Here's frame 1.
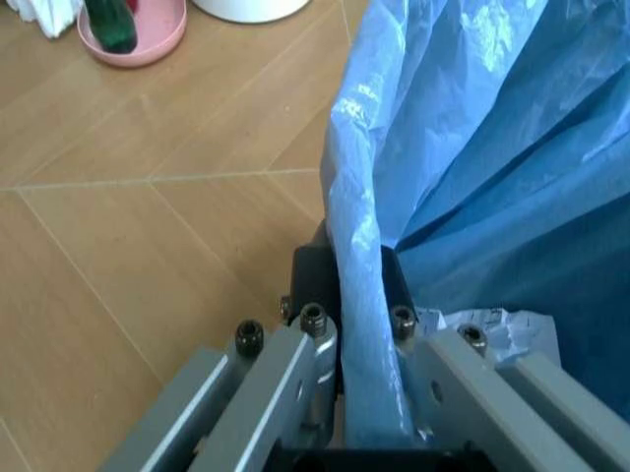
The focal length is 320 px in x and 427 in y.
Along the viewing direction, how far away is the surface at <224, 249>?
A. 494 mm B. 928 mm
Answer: A.
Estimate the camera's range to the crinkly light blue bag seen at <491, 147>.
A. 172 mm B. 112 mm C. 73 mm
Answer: A.
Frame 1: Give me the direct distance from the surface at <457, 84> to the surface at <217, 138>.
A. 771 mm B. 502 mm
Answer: B.
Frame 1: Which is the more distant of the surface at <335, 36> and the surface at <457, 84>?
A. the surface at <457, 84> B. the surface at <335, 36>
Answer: B.
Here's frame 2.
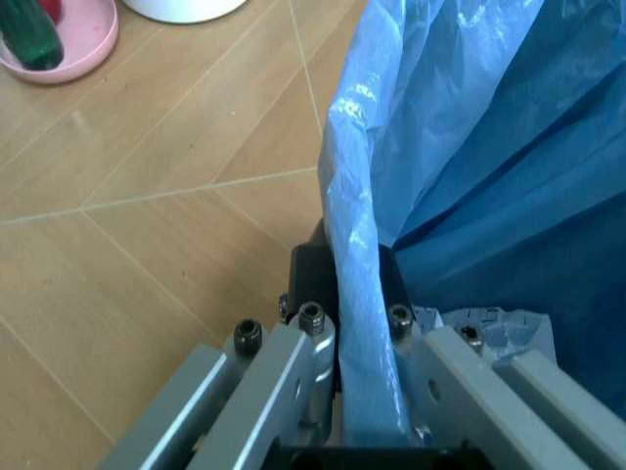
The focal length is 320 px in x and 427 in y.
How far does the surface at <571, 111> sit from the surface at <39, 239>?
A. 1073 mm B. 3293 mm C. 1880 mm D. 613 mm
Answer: D.
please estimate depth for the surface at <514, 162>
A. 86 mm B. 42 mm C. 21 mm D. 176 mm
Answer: D.
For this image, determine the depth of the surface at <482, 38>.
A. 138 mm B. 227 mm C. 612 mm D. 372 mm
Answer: A.
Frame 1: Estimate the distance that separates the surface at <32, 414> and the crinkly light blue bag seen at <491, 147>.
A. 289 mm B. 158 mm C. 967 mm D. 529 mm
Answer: D.
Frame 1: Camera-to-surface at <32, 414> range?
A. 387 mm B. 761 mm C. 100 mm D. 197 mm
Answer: A.
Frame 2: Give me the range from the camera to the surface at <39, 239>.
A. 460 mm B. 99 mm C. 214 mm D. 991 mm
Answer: A.
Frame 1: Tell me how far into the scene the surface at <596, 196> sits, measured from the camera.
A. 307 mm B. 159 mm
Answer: B.
